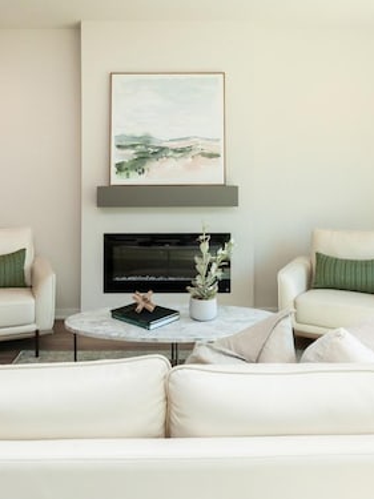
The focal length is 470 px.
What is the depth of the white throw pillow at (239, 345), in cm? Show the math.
Edge pixels: (186, 359), (296, 357)
Actual size ≈ 32.0 cm
Apparent size = sqrt((296 - 186)^2 + (359 - 357)^2) = 110 px
Depth = focal length * actual size / apparent size = 470 * 32.0 / 110 = 136.7 cm
